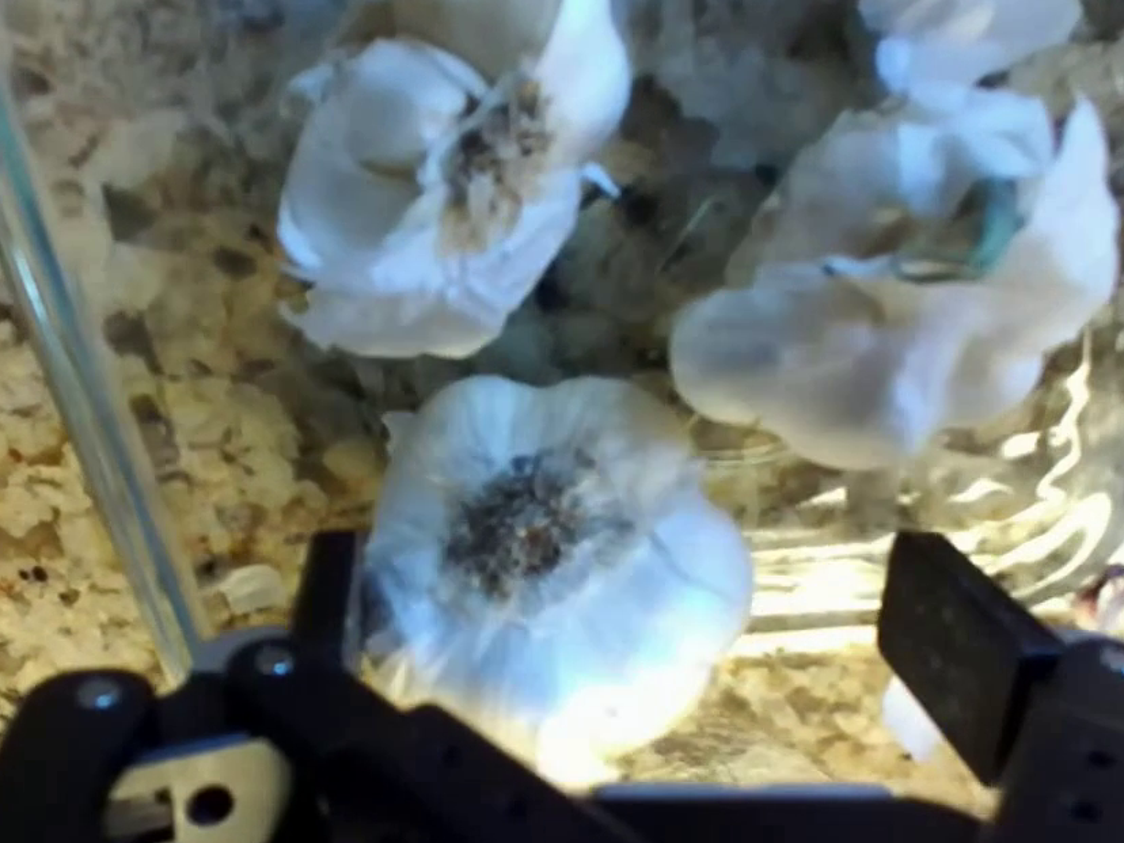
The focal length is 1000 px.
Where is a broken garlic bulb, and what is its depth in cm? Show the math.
Pixel: (929, 266)
Opposite edges: (792, 172), (1037, 378)
Size in pixels = sqrt((1037 - 792)**2 + (378 - 172)**2) = 320 px
Actual size ~ 3.9 cm
Depth = focal length * actual size / size in pixels = 1000 * 3.9 / 320 = 12.2 cm
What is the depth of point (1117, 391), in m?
0.157
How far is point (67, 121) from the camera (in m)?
0.173
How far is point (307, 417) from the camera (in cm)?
18.9
